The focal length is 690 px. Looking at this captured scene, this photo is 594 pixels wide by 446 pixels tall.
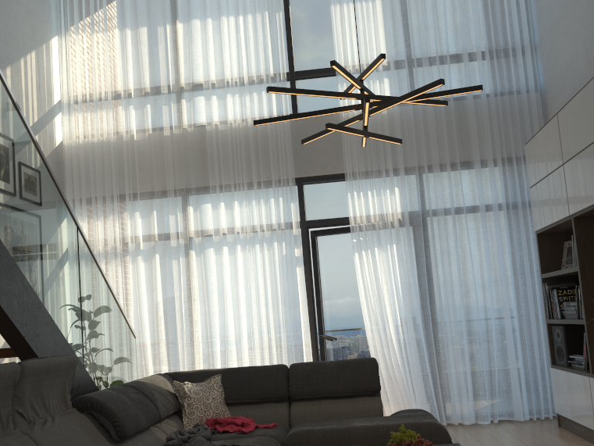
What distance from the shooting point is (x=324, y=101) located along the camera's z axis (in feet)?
23.4

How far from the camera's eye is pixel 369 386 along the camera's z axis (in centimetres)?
479

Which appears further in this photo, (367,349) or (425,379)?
(367,349)

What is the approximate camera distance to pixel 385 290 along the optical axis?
6479 millimetres

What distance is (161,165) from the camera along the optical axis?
22.8 ft

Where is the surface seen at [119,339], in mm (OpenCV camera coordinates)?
(-1250, 817, 4813)

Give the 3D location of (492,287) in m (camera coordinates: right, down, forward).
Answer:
(1.82, 0.60, 6.47)

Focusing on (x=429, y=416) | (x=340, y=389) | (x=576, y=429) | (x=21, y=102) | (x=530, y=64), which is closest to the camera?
(x=429, y=416)

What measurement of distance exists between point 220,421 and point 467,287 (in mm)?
3014

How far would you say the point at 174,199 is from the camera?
692 cm

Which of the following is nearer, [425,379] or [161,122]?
[425,379]

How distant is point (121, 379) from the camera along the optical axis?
4.78 meters

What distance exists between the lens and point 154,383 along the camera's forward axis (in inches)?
179

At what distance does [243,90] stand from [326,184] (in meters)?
1.25

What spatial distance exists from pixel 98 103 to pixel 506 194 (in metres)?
4.12

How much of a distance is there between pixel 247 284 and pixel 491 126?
9.18 ft

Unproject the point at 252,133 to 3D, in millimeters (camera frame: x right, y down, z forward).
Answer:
(-438, -872, 6833)

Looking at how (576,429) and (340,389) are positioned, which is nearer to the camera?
(340,389)

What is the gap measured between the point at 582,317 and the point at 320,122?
3.11 meters

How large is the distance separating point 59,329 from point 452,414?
3928 mm

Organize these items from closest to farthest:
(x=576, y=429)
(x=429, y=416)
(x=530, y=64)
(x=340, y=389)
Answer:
(x=429, y=416), (x=340, y=389), (x=576, y=429), (x=530, y=64)

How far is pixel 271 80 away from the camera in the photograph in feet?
23.1

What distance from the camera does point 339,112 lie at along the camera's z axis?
12.0 feet
